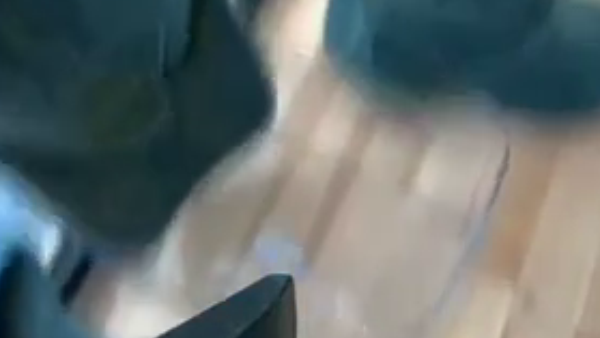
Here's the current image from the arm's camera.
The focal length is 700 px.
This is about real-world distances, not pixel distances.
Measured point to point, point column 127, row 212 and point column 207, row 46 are 11 centimeters apart.
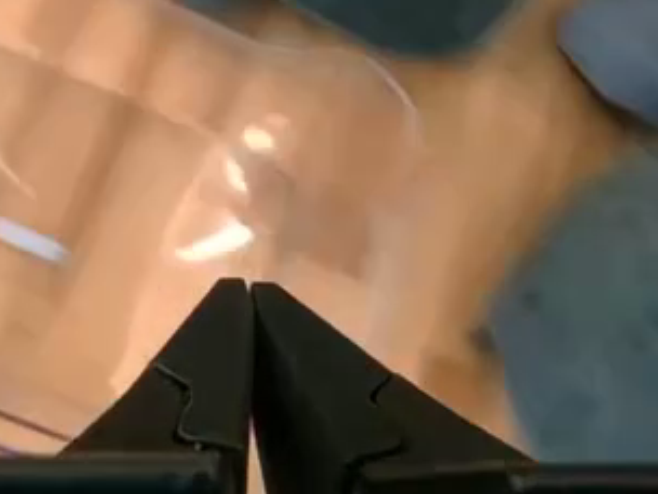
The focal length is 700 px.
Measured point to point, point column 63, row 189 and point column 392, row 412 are 29 centimeters apart.
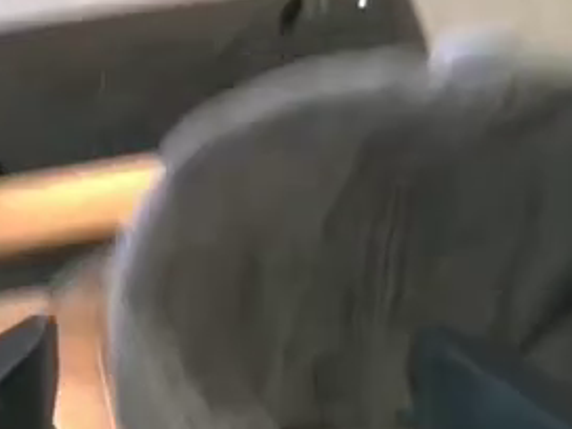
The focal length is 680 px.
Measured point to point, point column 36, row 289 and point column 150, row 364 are 16 centimeters apart.
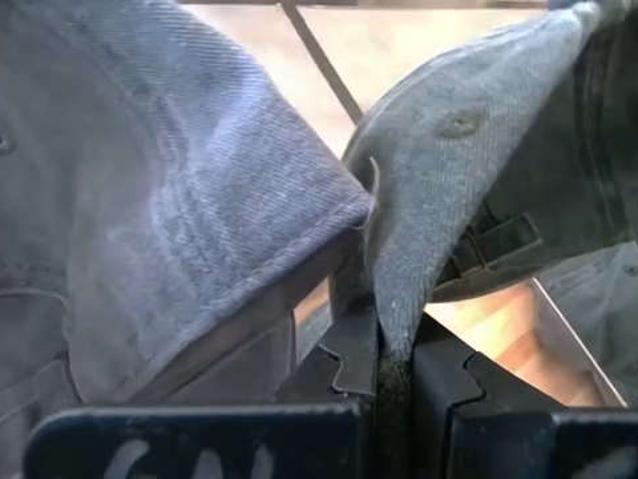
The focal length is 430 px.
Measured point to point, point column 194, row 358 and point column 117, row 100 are 8 centimeters apart.
